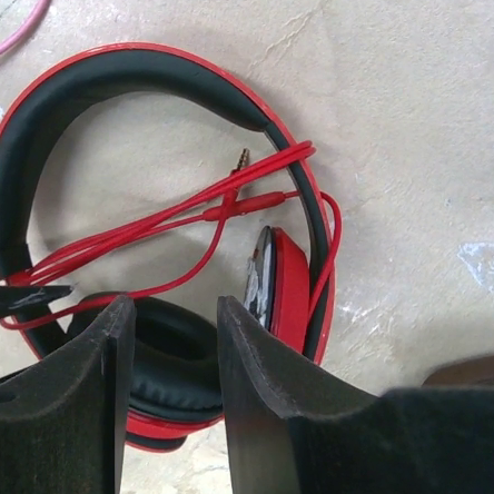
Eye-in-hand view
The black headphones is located 2.8 inches from the end effector's fingertips.
